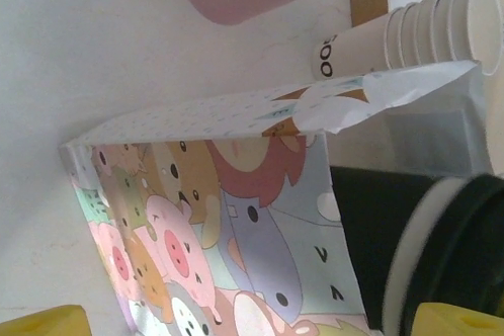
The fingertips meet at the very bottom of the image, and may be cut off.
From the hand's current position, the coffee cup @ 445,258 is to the right.
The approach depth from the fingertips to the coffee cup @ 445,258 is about 0.042 meters.
